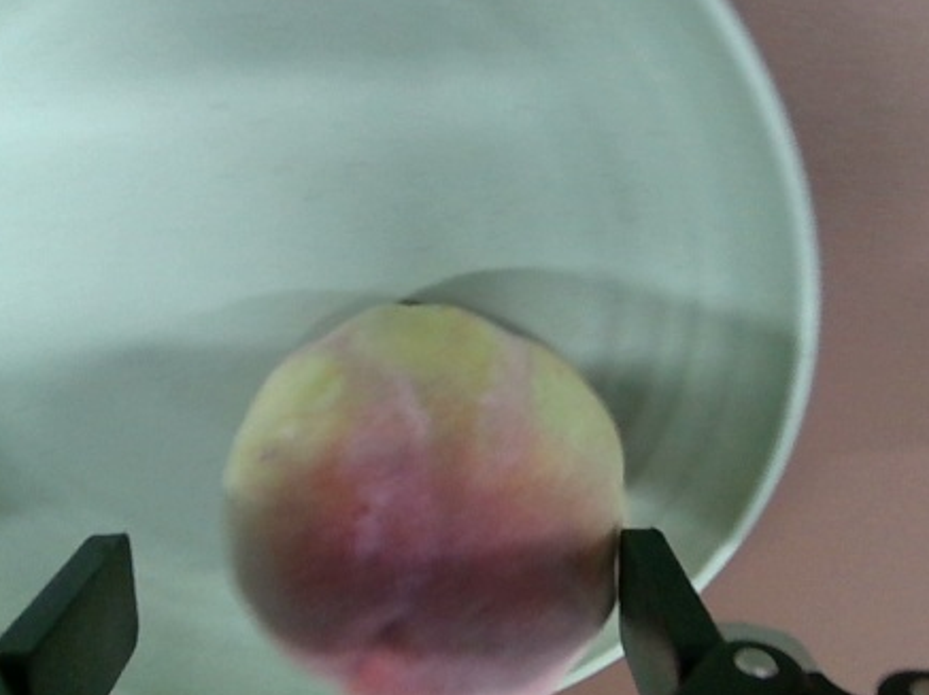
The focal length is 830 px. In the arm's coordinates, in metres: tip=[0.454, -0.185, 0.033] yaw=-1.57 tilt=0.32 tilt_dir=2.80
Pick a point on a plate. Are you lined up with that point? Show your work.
Plate: at (169, 52)
Spot straight below the gripper: (377, 551)
Offset right in the image ≈ -0.043 m
Offset up in the image ≈ 0.092 m
Image right, in the arm's axes = (cos(yaw), sin(yaw)) = (cos(-1.57), sin(-1.57)) = (0.001, -1.000)
Image up, in the arm's axes = (-sin(yaw), cos(yaw)) = (1.000, 0.001)
Move = offset right × image right + offset up × image up = -0.043 × (0.001, -1.000) + 0.092 × (1.000, 0.001) = (0.092, 0.043) m
Target = tip + move = (0.454, -0.185) + (0.092, 0.043) = (0.546, -0.142) m
Length of the move = √(0.092² + 0.043²) = 0.102 m
Lined up (within 0.02 m)? 0.102 ≥ 0.02, so no
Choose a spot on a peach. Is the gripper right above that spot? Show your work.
Peach: at (424, 492)
Spot straight below the gripper: (377, 551)
Offset right in the image ≈ 0.012 m
Offset up in the image ≈ 0.034 m
Image right, in the arm's axes = (cos(yaw), sin(yaw)) = (cos(-1.57), sin(-1.57)) = (0.001, -1.000)
Image up, in the arm's axes = (-sin(yaw), cos(yaw)) = (1.000, 0.001)
Move = offset right × image right + offset up × image up = 0.012 × (0.001, -1.000) + 0.034 × (1.000, 0.001) = (0.034, -0.012) m
Target = tip + move = (0.454, -0.185) + (0.034, -0.012) = (0.488, -0.197) m
Length of the move = √(0.034² + (-0.012)²) = 0.036 m
Lined up (within 0.02 m)? 0.036 ≥ 0.02, so no
